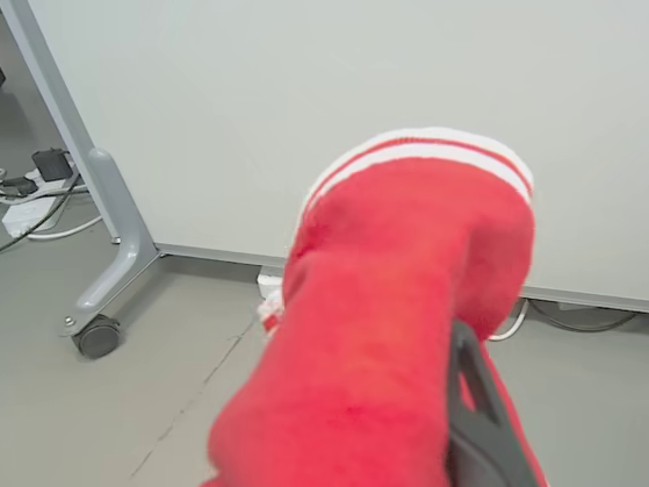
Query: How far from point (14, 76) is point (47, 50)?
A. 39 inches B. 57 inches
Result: B. 57 inches
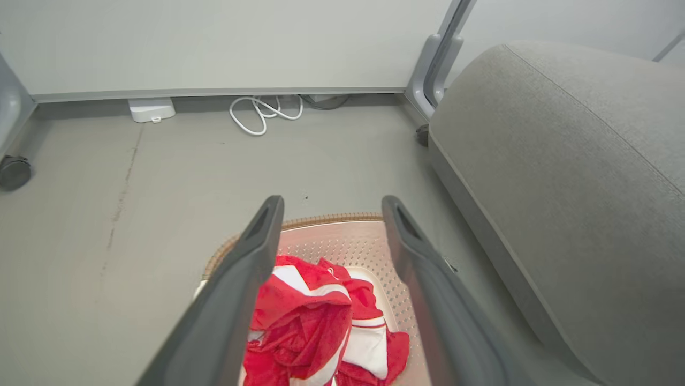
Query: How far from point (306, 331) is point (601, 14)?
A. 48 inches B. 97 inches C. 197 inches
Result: A. 48 inches
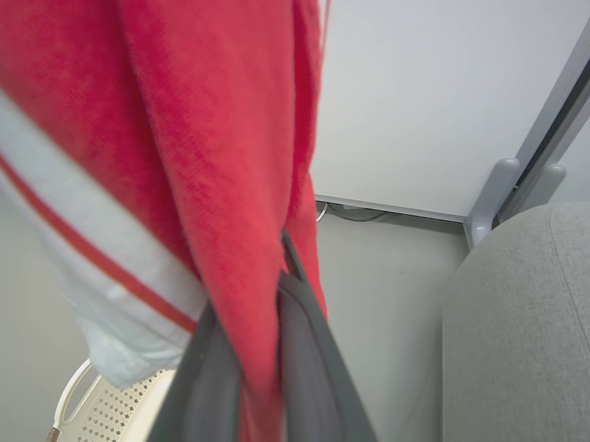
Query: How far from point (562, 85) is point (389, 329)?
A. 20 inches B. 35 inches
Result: A. 20 inches
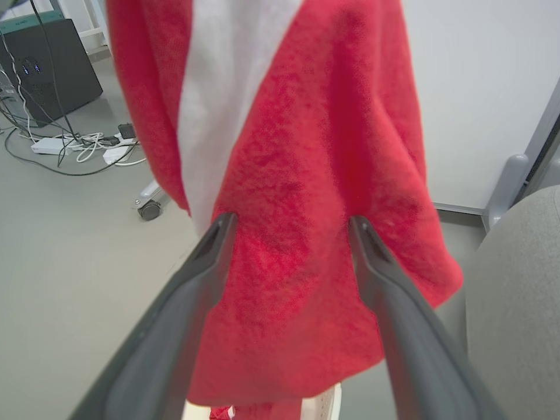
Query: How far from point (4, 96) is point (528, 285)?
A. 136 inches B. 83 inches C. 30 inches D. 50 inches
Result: B. 83 inches
